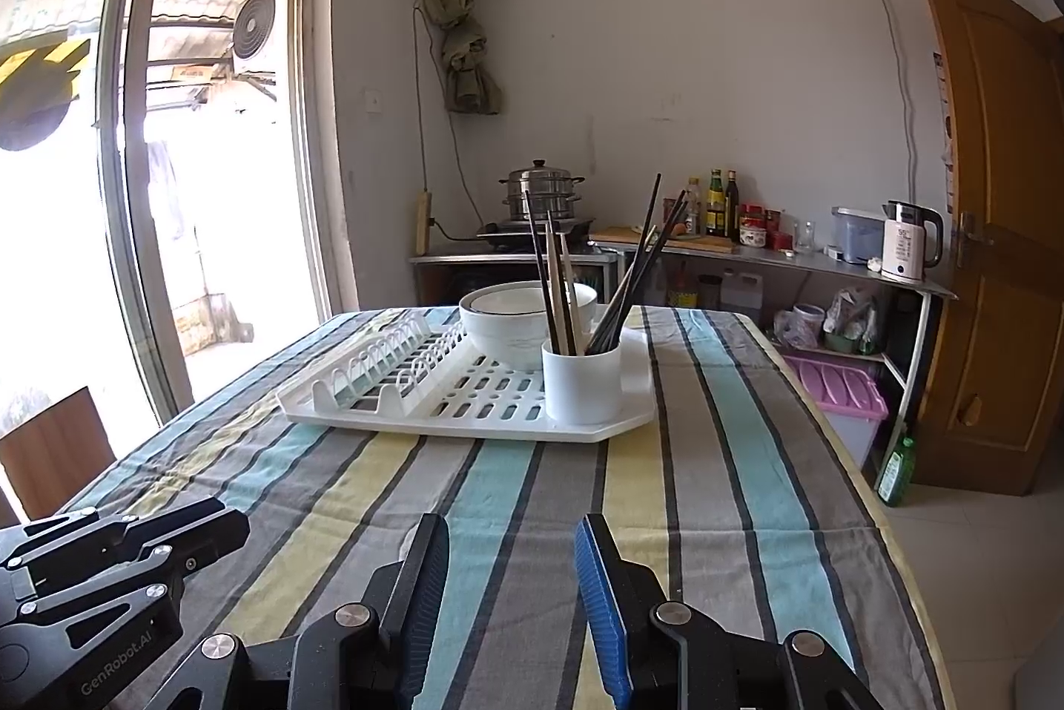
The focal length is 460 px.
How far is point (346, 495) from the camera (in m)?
0.329
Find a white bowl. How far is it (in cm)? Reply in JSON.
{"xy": [505, 322], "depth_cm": 44.6}
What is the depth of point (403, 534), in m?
0.289
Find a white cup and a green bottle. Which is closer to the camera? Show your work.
White cup: at (583, 389), depth ≈ 36.4 cm
Green bottle: at (896, 476), depth ≈ 107.8 cm
Depths: 36.4 < 107.8
Closer to the camera: white cup
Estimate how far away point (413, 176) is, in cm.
146.1
